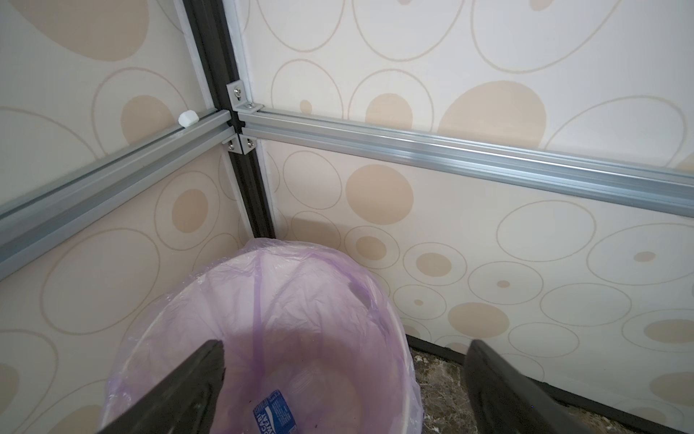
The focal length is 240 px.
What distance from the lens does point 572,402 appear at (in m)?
0.47

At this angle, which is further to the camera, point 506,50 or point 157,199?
point 157,199

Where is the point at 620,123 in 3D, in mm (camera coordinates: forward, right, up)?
(227, 259, 83)

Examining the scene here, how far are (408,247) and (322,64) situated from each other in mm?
289

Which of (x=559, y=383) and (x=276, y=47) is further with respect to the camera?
(x=559, y=383)

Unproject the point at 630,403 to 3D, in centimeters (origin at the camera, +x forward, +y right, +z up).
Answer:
(45.8, 54.2, -32.8)

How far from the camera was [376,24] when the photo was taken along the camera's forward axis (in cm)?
24.4

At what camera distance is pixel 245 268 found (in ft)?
1.05

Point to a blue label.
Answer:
[272,413]

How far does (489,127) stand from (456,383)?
454mm

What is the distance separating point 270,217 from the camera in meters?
0.47

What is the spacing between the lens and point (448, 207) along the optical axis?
0.34 metres

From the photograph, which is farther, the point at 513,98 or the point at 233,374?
the point at 233,374

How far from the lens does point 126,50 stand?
0.750 feet

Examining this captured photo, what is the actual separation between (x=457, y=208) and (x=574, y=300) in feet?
0.77

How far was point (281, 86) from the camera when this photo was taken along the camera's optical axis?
31.8 centimetres

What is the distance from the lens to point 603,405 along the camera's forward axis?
0.47 metres

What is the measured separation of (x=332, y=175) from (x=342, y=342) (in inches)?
8.99
